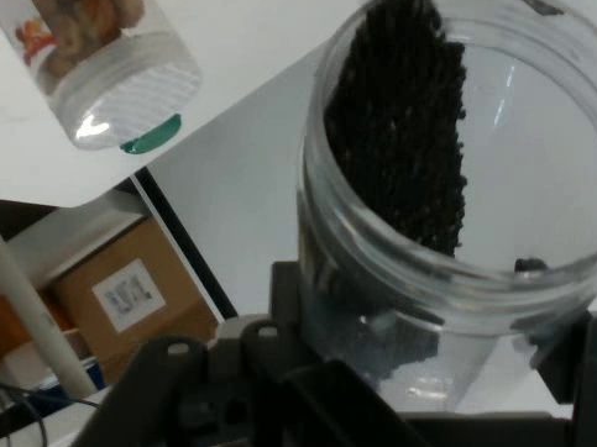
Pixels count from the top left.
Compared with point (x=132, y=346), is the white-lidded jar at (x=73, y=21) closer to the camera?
Yes.
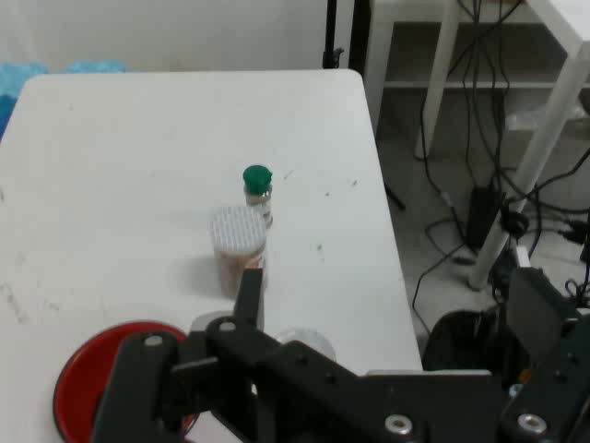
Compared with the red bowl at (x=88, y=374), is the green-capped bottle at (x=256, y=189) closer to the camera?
No.
